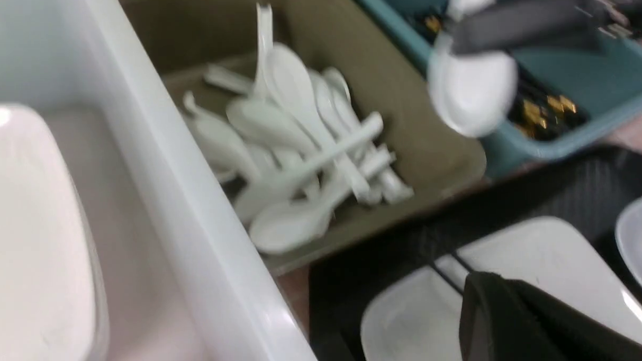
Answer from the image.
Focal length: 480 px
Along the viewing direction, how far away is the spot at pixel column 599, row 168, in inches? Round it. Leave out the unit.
20
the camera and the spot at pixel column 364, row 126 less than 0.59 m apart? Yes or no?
Yes.
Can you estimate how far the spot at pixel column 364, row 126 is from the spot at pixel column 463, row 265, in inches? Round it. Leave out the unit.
6
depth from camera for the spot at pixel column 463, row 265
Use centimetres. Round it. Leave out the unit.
40
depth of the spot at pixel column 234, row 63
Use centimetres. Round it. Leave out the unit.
51
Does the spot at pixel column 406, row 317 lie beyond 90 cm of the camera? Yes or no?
No.
